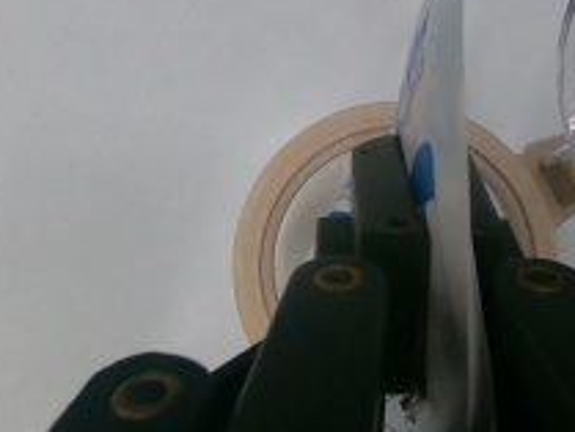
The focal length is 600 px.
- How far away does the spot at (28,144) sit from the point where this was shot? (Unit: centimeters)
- It's roughly 24.0 centimetres from the lens.
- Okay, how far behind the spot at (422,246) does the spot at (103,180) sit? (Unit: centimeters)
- My estimate is 15.3 centimetres.
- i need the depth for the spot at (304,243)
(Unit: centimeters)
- I'd estimate 14.8 centimetres.
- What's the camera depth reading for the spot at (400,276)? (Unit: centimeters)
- 8.6 centimetres or so.
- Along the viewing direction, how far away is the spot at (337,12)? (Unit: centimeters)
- Estimated at 23.7 centimetres.
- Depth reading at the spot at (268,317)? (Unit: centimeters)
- About 14.2 centimetres.
